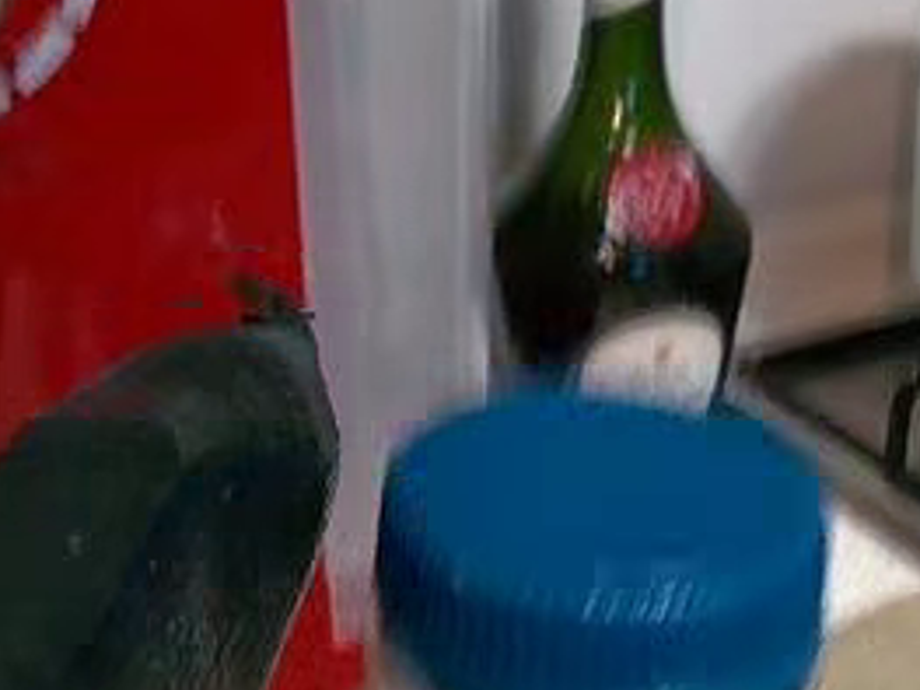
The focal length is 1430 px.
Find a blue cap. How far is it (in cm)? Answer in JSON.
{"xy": [599, 569], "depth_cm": 8.5}
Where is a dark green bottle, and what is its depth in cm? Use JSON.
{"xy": [624, 243], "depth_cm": 47.3}
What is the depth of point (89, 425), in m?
0.074
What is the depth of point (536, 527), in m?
0.089
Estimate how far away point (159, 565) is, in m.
0.068
